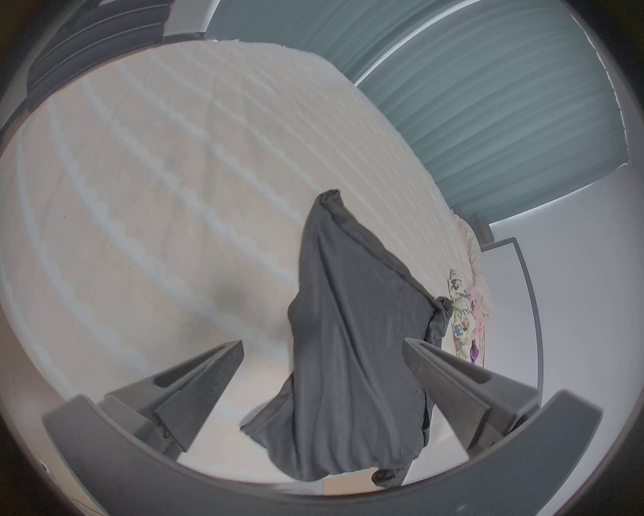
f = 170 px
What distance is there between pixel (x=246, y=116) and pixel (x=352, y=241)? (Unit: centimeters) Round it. roughly 27cm
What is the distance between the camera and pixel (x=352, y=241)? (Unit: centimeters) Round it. roughly 27cm
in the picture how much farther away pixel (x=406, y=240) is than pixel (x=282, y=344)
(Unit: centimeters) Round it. roughly 25cm
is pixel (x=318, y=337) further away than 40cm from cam no
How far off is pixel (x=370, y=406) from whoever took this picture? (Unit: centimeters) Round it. roughly 21cm
